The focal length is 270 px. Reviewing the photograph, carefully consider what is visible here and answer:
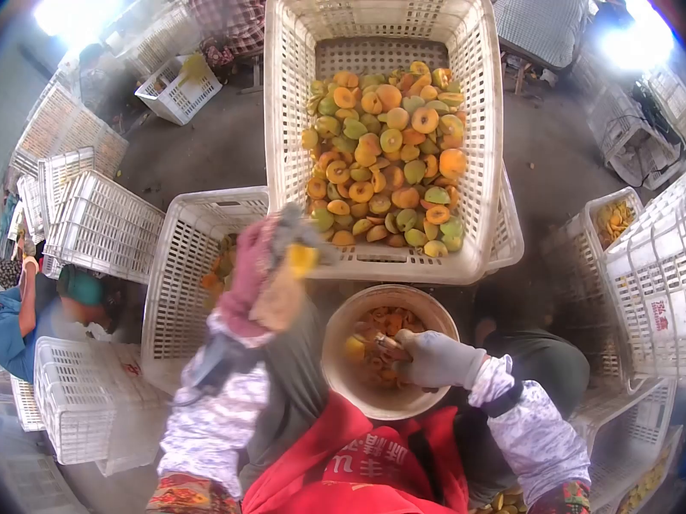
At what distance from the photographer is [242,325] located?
24.4 centimetres

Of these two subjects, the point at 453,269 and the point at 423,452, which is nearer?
the point at 423,452

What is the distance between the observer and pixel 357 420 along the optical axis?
0.38 meters

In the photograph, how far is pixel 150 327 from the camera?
54.3 cm

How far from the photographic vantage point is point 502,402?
22.0 cm

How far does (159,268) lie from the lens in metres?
0.58

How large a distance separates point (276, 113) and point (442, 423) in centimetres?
56.1

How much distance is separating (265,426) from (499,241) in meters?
0.58

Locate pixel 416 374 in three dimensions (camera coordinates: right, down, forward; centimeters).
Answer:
(9.0, 14.3, 29.2)

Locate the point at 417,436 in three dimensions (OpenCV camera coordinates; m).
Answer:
(0.120, 0.284, 0.338)

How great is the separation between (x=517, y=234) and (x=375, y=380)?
525 mm

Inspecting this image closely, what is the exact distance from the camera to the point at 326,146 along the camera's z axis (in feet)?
1.82

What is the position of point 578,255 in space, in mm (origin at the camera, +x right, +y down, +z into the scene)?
(614, -15, 484)

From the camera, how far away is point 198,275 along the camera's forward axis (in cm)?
74.7

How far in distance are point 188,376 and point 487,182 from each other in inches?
18.96

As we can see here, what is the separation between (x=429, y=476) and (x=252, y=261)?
1.184ft

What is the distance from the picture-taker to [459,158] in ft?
1.38

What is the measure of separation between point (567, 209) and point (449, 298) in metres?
0.65

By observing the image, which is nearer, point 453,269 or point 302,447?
point 302,447

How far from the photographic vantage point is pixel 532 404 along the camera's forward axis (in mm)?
204
